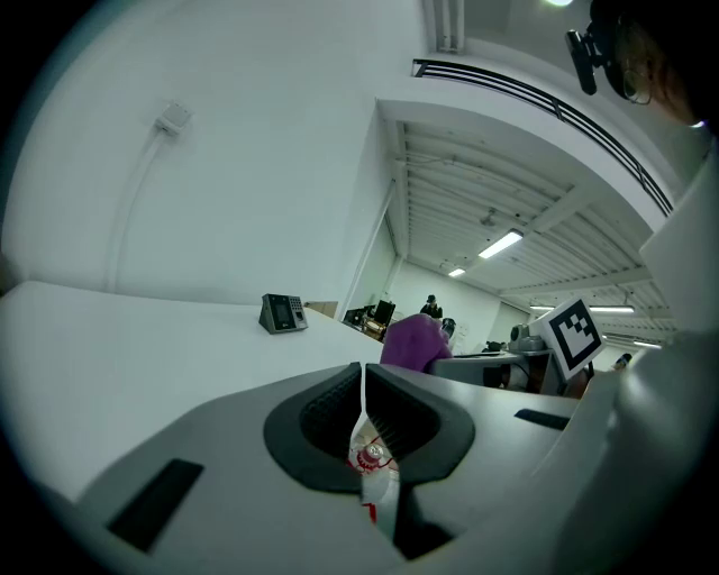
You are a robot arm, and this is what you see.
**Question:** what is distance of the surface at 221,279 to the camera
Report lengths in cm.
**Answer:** 59 centimeters

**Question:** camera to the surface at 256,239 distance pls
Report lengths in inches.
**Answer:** 27 inches

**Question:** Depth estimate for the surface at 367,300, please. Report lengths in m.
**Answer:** 3.82 meters

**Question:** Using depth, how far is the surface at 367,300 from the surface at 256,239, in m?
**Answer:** 3.25 meters

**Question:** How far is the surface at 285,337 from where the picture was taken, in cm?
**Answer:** 51 centimeters

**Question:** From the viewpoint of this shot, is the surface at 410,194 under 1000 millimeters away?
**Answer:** No

